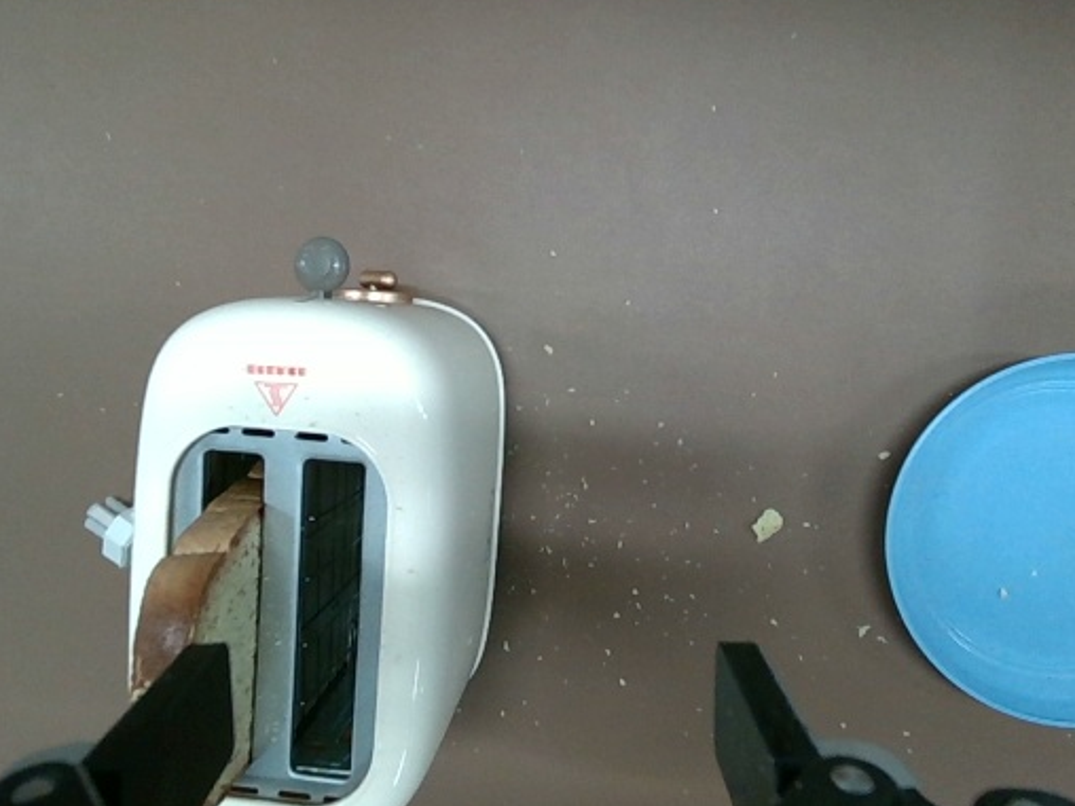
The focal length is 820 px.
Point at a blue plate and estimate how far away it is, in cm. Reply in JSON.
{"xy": [1059, 544], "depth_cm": 44.4}
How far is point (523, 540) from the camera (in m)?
0.479
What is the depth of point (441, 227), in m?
0.476
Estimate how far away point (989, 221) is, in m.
0.447
